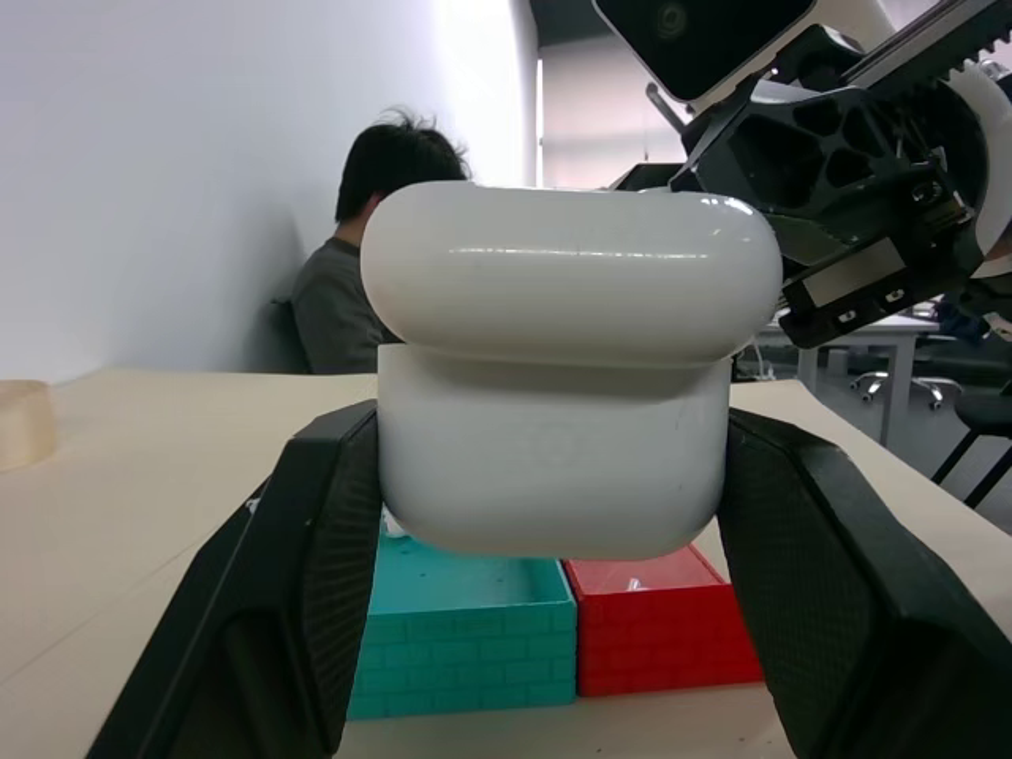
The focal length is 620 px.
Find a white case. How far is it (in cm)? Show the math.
Position in the image: (557, 451)
Edges: (560, 557), (574, 192)
Size in pixels = sqrt((574 - 560)^2 + (557 - 192)^2) = 365 px
Actual size: about 5.0 cm
Distance from the camera = focal length * actual size / size in pixels = 620 * 5.0 / 365 = 8.5 cm
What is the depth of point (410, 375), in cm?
8.5
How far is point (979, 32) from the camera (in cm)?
10.2
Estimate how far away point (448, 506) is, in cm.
8.6
